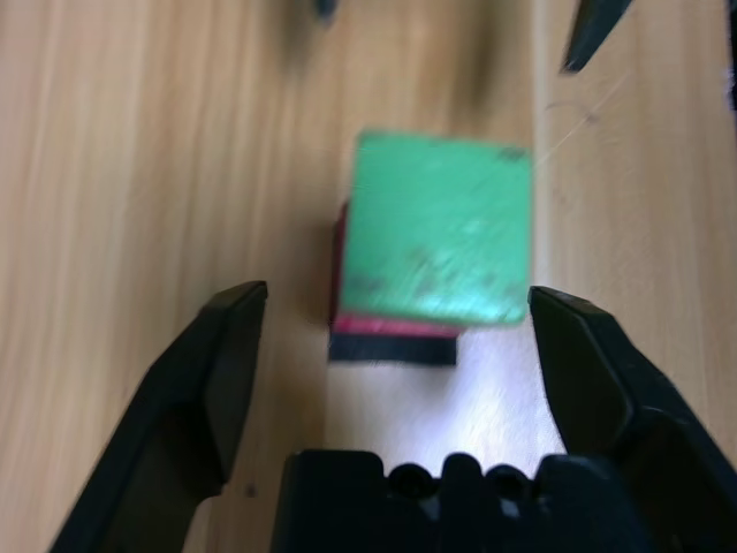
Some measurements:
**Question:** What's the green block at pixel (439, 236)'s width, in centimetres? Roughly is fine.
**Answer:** roughly 4 cm

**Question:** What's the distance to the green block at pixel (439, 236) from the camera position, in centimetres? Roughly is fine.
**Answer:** roughly 10 cm

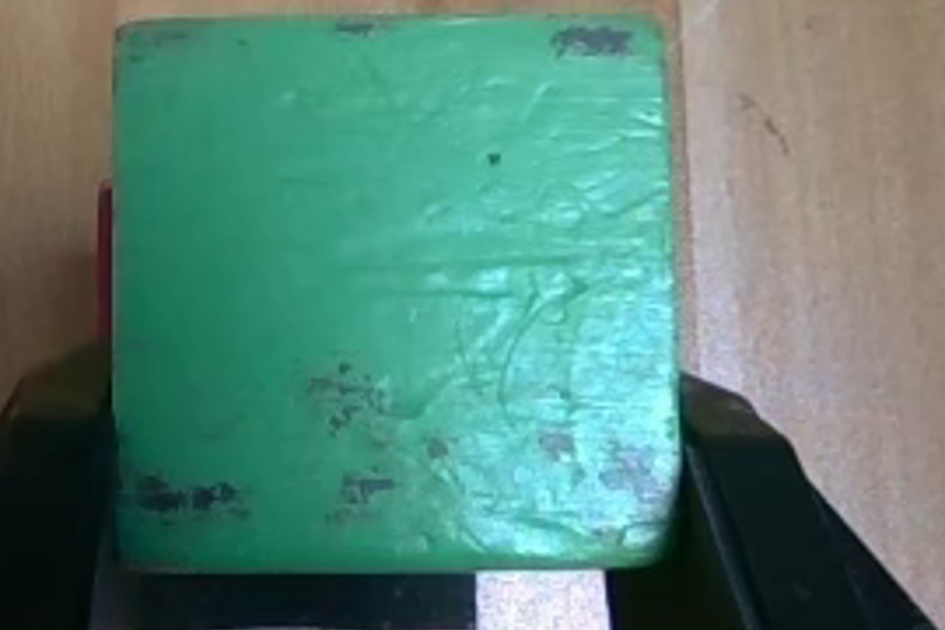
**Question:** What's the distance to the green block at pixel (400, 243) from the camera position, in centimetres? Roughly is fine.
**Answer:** roughly 9 cm

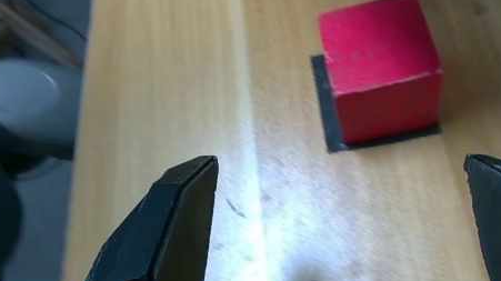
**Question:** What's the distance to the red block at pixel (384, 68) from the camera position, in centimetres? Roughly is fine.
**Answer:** roughly 16 cm

